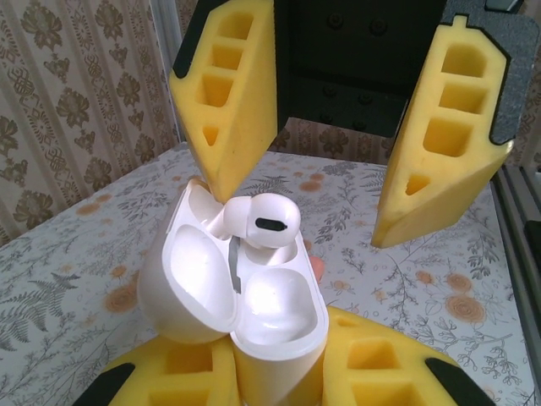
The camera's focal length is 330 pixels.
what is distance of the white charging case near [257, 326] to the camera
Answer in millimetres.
70 millimetres
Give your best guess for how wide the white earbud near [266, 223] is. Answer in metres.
0.015 metres
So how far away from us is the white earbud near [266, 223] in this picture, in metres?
0.088 metres
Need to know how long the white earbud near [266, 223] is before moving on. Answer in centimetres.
2.1 centimetres
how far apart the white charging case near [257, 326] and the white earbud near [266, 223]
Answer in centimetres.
2.7 centimetres
